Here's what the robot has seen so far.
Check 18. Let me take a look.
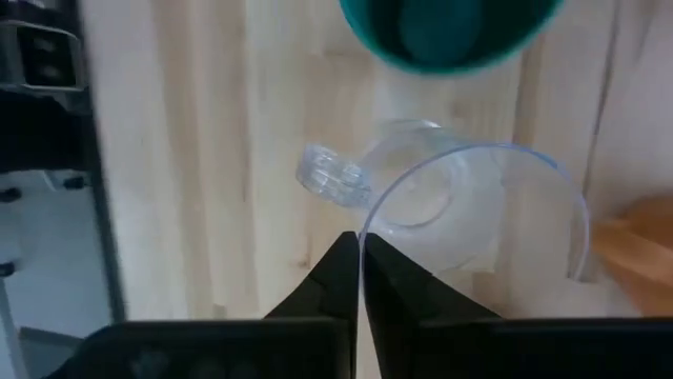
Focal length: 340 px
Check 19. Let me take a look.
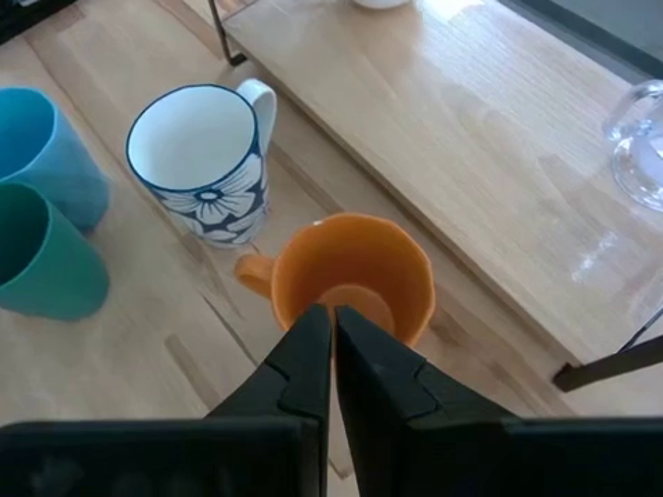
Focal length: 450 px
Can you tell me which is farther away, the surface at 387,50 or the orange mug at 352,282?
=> the surface at 387,50
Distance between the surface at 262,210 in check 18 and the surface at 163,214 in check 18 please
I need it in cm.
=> 9.3 centimetres
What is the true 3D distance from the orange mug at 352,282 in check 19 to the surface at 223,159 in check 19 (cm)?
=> 12.8 centimetres
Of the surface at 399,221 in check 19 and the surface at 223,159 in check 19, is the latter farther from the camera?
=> no
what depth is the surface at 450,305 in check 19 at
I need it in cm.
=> 33.5 centimetres
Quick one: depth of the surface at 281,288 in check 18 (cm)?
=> 27.7 centimetres
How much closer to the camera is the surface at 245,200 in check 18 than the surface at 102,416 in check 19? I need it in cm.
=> 4.3 centimetres
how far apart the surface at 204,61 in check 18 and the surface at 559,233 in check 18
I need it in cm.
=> 26.9 centimetres
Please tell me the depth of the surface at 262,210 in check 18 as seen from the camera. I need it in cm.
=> 26.5 centimetres
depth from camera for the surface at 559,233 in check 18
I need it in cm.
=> 21.5 centimetres
